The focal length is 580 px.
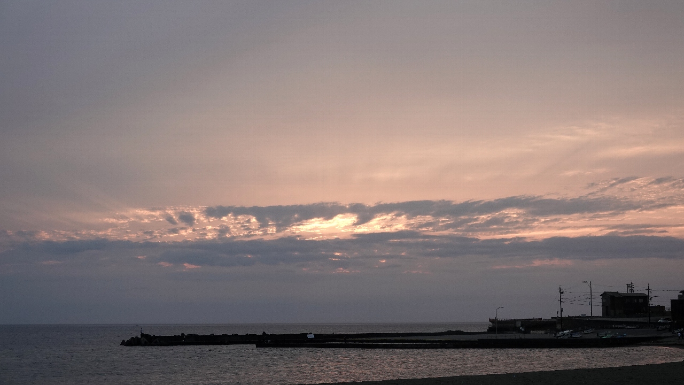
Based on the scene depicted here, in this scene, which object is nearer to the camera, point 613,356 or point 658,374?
point 658,374

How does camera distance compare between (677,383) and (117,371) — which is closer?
(677,383)

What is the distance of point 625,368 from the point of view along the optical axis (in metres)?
43.7

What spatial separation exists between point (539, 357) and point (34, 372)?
203ft

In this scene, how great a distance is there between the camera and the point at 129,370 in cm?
6950

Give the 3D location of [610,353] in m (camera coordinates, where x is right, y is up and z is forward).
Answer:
(33.25, -19.95, 71.62)

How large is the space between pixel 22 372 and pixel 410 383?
2228 inches

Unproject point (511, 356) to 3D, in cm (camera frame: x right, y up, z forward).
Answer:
(2165, -2097, 7406)

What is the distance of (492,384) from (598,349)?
51370mm

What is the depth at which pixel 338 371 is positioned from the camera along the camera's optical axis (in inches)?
2328

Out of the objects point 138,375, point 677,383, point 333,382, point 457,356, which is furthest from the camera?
point 457,356

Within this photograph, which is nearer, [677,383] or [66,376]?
[677,383]

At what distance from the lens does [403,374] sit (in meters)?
53.6

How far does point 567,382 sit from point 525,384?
303cm

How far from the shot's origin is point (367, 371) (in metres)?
58.4

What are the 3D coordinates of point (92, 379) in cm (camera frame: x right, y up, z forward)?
(-2649, -1985, 6147)

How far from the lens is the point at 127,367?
245 ft

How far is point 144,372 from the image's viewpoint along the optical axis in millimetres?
65312

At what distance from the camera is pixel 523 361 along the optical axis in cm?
6525

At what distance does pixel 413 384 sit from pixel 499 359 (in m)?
35.7

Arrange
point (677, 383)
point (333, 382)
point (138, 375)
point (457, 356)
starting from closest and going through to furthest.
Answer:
1. point (677, 383)
2. point (333, 382)
3. point (138, 375)
4. point (457, 356)

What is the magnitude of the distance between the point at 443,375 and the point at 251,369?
23916 mm

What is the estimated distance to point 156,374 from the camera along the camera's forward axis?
209ft
